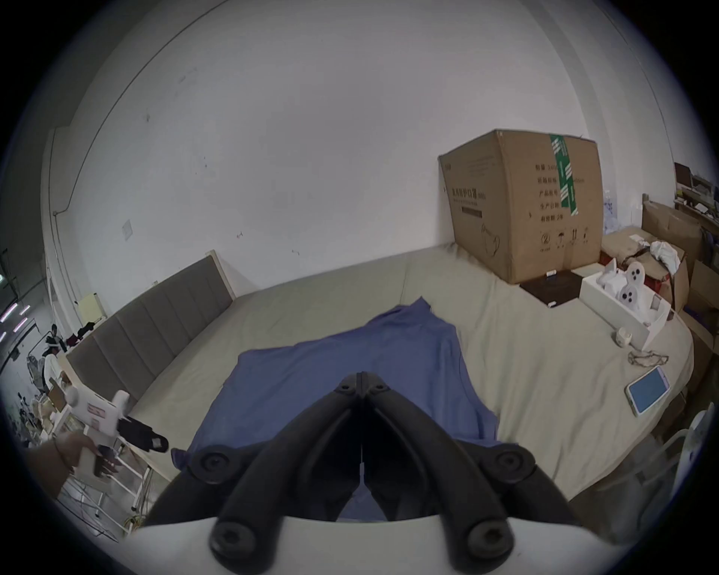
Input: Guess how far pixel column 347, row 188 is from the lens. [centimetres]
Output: 107.5 centimetres from the camera.
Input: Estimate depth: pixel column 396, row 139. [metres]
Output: Estimated at 0.944 metres.
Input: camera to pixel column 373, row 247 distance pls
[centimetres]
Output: Roughly 120.8 centimetres.
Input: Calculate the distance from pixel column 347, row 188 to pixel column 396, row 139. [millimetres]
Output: They're about 383 millimetres apart.
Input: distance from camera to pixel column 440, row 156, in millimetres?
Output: Its depth is about 938 millimetres.
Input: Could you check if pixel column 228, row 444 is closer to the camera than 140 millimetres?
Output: no
